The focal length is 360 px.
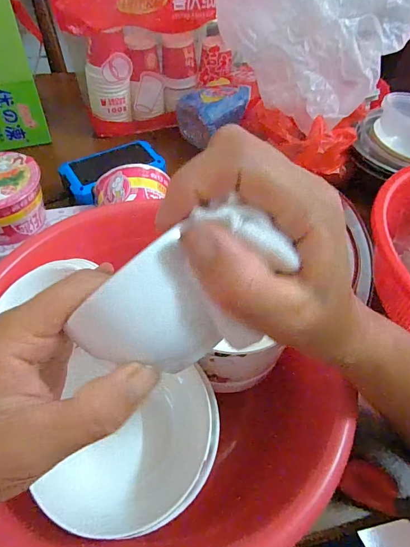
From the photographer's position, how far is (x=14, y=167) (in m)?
0.396

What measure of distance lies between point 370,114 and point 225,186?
0.509 meters

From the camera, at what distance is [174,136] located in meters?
0.617

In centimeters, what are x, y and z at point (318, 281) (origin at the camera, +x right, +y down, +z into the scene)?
(4.5, 0.3, 14.3)

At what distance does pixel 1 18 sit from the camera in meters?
0.447

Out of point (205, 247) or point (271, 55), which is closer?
point (205, 247)

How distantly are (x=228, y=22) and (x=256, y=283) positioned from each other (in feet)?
1.549

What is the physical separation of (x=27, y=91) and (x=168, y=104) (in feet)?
0.772

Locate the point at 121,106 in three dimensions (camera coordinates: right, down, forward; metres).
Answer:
(-0.139, -0.276, 0.576)

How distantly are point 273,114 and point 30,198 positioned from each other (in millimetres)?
340

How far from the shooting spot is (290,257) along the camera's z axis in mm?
141

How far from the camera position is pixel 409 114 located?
0.538 meters

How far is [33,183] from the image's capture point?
1.266ft

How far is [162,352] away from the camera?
0.145 metres

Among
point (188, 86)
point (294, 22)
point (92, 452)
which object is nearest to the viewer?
point (92, 452)

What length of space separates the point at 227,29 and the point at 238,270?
0.472 metres

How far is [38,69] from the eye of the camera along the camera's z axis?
807 mm

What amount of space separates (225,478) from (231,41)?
50.8 centimetres

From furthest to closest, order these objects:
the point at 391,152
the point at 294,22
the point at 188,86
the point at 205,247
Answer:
the point at 188,86, the point at 391,152, the point at 294,22, the point at 205,247

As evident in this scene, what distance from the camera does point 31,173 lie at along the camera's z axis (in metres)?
0.389

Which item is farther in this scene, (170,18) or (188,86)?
(188,86)

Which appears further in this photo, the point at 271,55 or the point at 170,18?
the point at 170,18

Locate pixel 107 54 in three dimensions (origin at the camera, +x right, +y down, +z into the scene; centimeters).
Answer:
(-14.6, -32.7, 51.9)
